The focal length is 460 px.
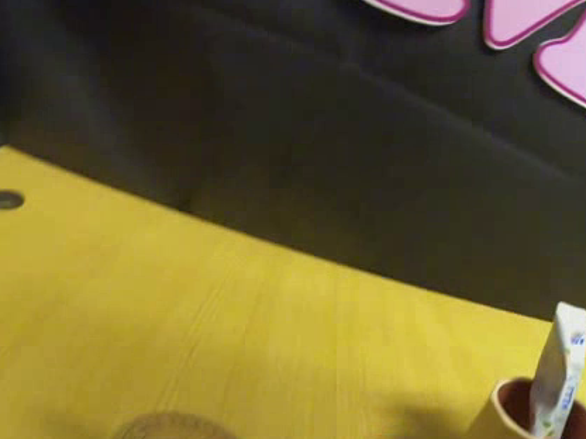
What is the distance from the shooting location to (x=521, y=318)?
511 mm

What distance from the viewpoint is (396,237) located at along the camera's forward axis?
0.51 meters

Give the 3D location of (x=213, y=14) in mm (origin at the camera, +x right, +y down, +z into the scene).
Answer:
(-109, -231, 427)

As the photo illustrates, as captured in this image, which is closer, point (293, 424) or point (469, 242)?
point (293, 424)

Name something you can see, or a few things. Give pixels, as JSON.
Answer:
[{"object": "paste", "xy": [561, 373]}]

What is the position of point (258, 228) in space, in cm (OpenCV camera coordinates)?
(-4.1, 1.1, 53.5)

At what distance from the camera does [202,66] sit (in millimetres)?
454

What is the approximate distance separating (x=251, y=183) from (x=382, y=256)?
0.18 m

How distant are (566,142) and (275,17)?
0.35 meters

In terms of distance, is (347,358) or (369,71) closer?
(347,358)

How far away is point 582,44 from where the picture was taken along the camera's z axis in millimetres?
376

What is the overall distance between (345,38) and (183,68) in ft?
0.57

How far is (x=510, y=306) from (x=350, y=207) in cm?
25.5

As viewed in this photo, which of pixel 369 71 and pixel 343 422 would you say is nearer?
pixel 343 422

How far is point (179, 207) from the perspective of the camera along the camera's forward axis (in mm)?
538

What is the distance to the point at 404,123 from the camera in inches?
17.74

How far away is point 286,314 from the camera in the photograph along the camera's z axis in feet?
1.34

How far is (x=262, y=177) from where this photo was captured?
1.653 ft
